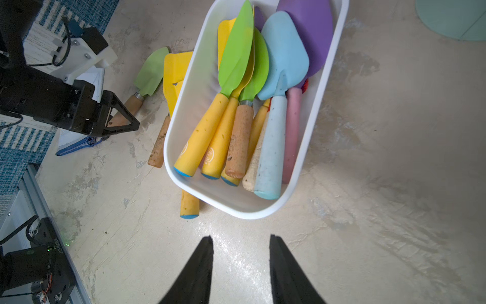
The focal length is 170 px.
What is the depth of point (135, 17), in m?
0.421
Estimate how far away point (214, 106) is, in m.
0.210
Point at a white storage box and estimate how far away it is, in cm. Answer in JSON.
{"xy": [184, 120], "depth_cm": 22.5}
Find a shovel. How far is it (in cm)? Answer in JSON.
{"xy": [287, 55], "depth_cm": 19.2}
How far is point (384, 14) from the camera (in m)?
0.201
